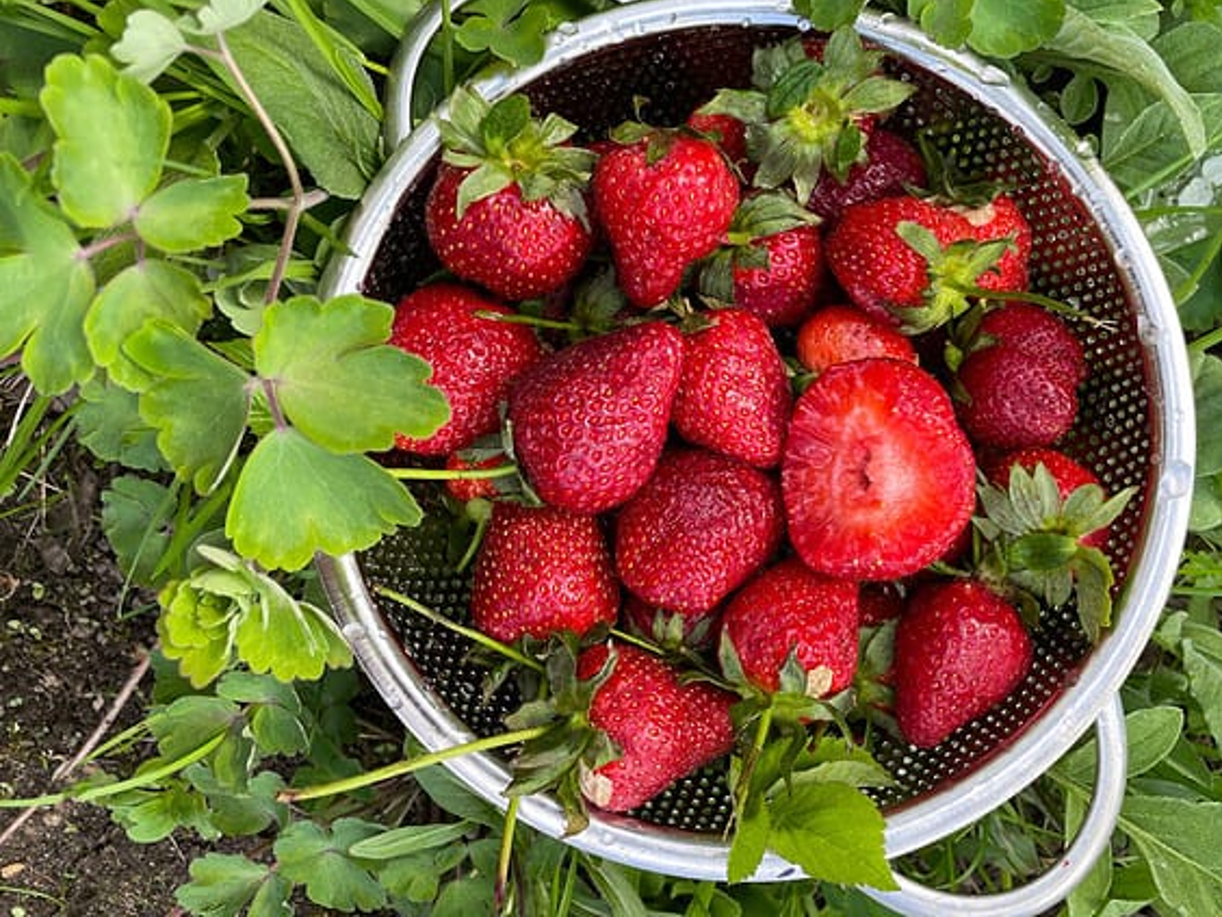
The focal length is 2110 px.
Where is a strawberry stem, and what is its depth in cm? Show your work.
Location: (408, 766)
Opposite edges: (276, 798), (542, 729)
Span in pixels = sqrt((542 - 276)^2 + (798 - 729)^2) = 275 px
Real span ≈ 6.3 cm
Distance from the camera = focal length * real span / span in pixels = 2110 * 6.3 / 275 = 48.3 cm
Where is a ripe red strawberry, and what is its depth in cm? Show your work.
Location: (876, 471)
Opposite edges: (872, 579), (880, 358)
Span in pixels = sqrt((880 - 872)^2 + (579 - 358)^2) = 221 px
Real span ≈ 5.2 cm
Distance from the camera = focal length * real span / span in pixels = 2110 * 5.2 / 221 = 49.6 cm
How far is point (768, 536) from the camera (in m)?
0.522
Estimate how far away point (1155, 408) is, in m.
0.528
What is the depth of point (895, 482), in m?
0.496
